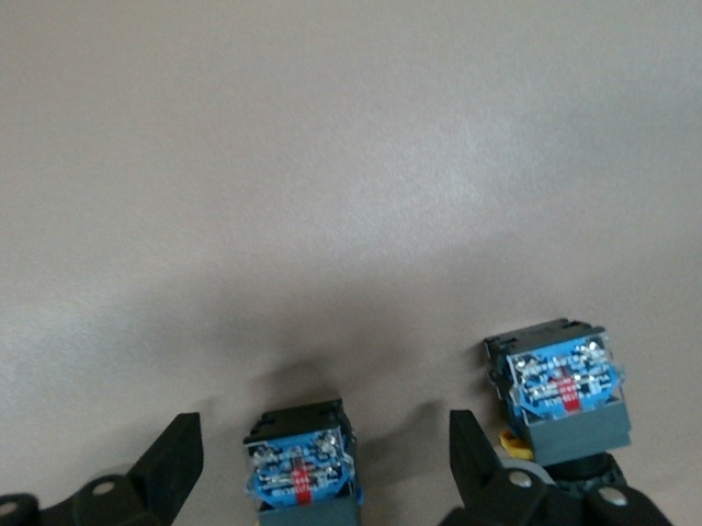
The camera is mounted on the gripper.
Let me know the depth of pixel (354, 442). The depth of pixel (354, 442) is 6.3 inches.
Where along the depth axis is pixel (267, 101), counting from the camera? The distance from the camera to pixel (267, 101) comes out to 6.3 inches.
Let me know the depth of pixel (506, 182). From the lens, pixel (506, 182) is about 6.3 inches away.
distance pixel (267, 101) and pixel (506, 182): Pixel (506, 182) lies at a distance from pixel (267, 101) of about 3.8 inches.
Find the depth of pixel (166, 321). Pixel (166, 321) sits 6.4 inches from the camera.
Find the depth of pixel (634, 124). The z-distance from the camera to pixel (634, 124) is 6.2 inches.
